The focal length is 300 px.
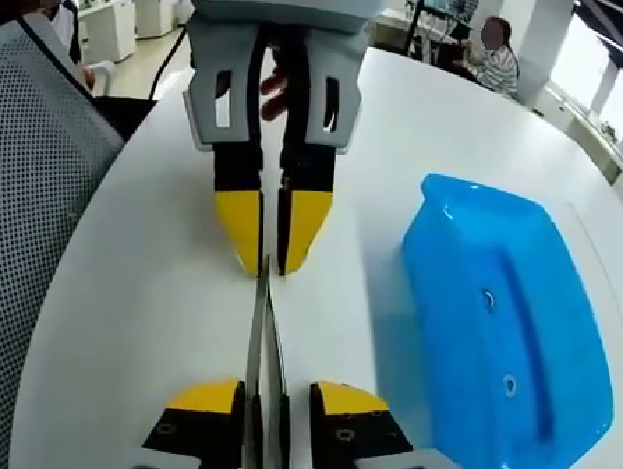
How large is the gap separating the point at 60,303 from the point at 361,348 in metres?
0.168

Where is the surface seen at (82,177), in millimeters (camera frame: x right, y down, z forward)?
(-179, -48, 179)

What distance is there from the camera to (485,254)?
0.198 m

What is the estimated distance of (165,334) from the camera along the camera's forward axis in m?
0.124

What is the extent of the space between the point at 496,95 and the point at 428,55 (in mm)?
1582

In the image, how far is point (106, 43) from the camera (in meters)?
2.028

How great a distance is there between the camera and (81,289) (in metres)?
0.126

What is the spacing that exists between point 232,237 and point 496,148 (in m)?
0.392

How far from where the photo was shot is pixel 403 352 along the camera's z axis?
5.61 inches

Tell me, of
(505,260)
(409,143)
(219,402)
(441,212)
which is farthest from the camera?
(409,143)

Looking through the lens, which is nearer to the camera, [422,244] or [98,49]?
[422,244]

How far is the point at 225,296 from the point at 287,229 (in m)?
0.047

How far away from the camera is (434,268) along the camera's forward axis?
14.6 cm

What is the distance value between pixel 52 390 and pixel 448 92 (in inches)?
25.10

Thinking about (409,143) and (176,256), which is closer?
(176,256)

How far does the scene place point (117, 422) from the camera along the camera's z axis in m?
0.091

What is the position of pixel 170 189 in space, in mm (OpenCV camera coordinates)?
(-96, -32, 185)

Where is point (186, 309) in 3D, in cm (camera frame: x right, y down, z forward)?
(-6.3, 3.7, 13.5)

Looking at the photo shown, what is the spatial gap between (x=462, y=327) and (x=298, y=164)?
0.105 metres

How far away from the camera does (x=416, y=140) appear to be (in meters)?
0.294

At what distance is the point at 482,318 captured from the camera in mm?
104

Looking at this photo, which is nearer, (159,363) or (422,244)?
(159,363)

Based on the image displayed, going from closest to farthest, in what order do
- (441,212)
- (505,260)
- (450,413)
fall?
(450,413) < (441,212) < (505,260)
